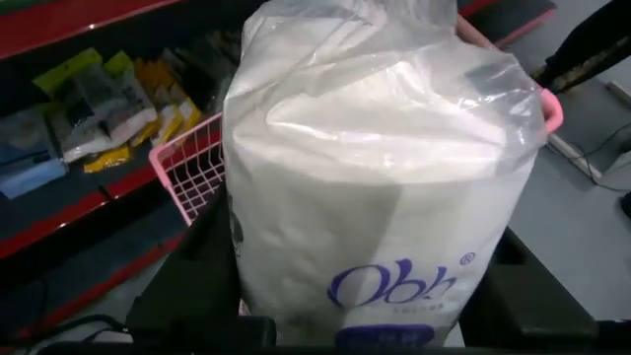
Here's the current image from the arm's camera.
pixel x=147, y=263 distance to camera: 1.06 m
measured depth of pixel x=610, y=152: 1.73 m
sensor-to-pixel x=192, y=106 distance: 0.79 m
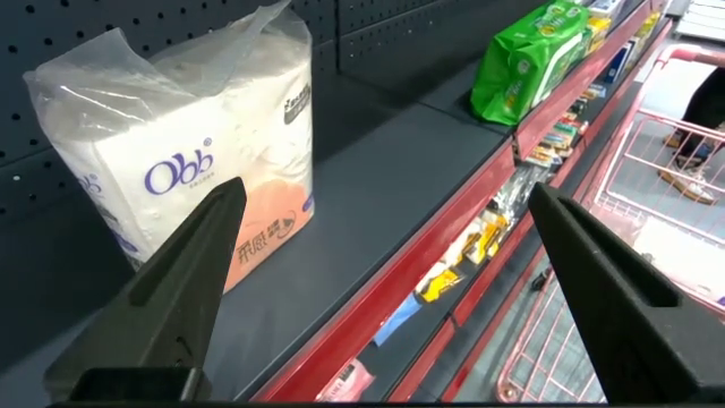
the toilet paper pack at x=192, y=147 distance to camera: 0.21 m
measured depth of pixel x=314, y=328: 0.30 m
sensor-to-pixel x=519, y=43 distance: 0.42 m
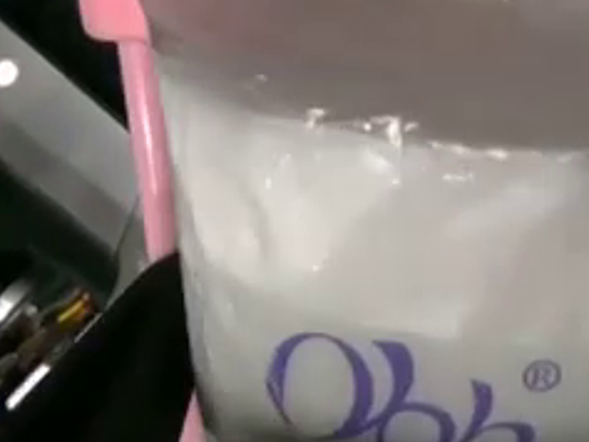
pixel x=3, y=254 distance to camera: 0.73 m
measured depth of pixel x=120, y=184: 0.66 m
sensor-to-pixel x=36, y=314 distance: 0.80 m
